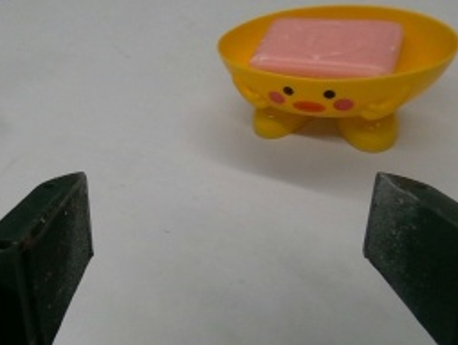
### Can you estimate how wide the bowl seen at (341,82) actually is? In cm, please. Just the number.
10.4

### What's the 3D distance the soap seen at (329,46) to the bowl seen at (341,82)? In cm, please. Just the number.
3.4

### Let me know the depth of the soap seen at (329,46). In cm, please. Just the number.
21.2

